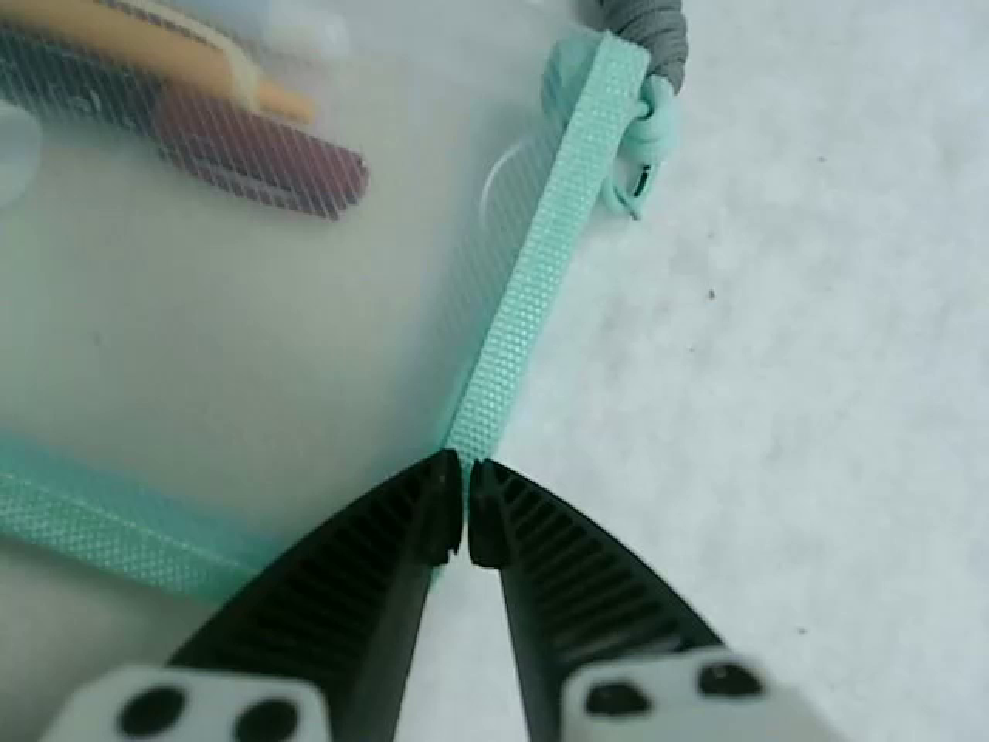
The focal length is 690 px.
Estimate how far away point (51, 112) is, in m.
0.142
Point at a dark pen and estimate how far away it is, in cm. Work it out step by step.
Location: (249, 155)
Opposite edges: (163, 157), (189, 89)
Span in the image = sqrt((189 - 163)^2 + (157 - 89)^2) = 73 px
Physical span: about 1.6 cm
Depth = focal length * physical span / span in the image = 690 * 1.6 / 73 = 15.1 cm
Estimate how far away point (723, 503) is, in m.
0.167
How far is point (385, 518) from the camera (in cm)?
11.4
